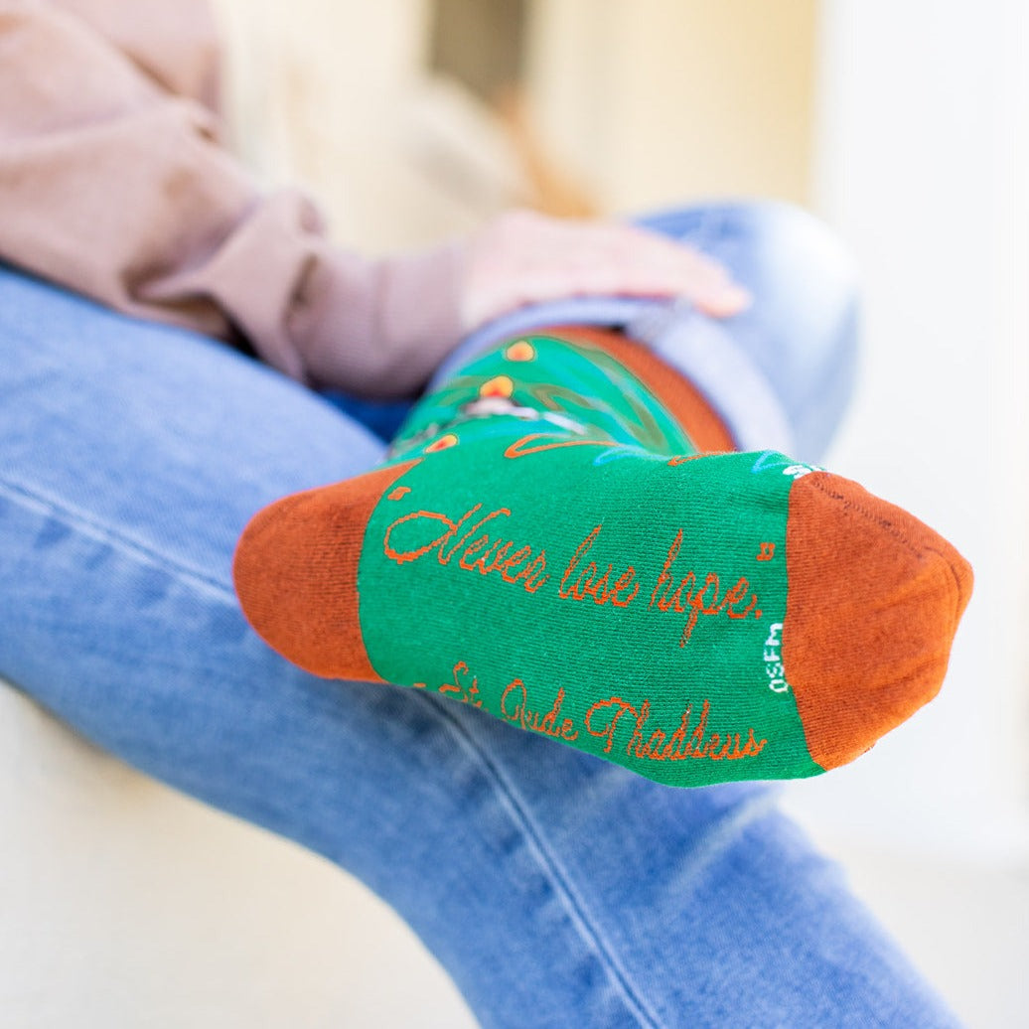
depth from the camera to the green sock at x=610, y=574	0.550 m
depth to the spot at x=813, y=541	0.522 m
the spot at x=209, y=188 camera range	0.788 m
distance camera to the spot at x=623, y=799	0.620 m
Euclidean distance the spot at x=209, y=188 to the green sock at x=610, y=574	0.340 m
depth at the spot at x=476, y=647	0.573 m
